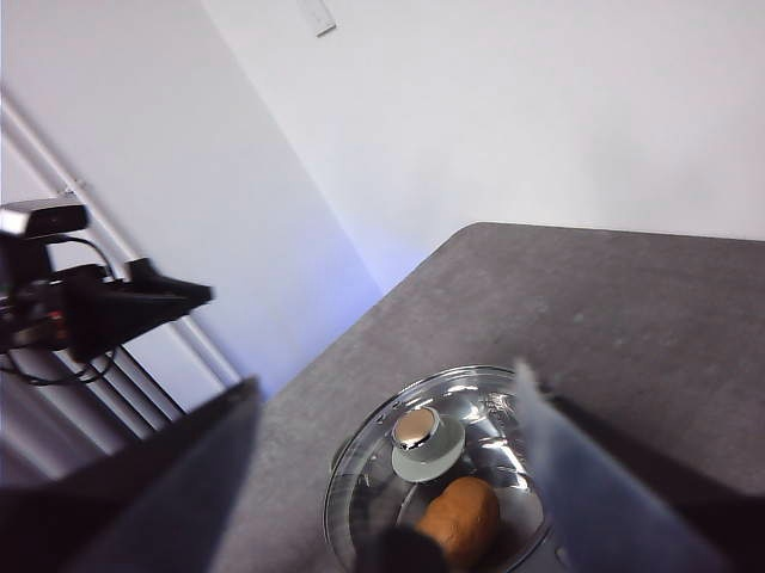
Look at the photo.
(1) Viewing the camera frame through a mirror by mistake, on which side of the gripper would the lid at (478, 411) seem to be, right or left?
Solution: left
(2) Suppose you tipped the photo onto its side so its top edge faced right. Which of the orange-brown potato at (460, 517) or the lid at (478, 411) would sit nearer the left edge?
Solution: the orange-brown potato
